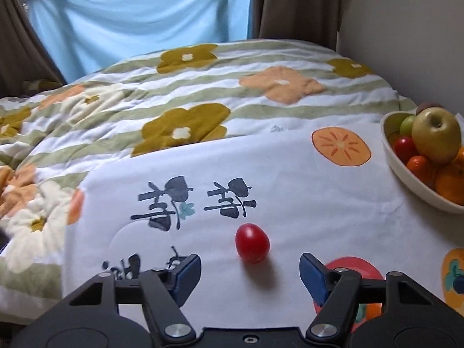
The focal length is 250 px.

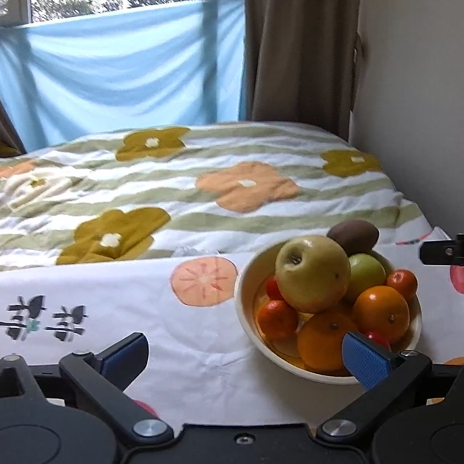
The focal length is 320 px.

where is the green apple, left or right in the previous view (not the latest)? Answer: Right.
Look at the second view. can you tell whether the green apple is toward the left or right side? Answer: Right.
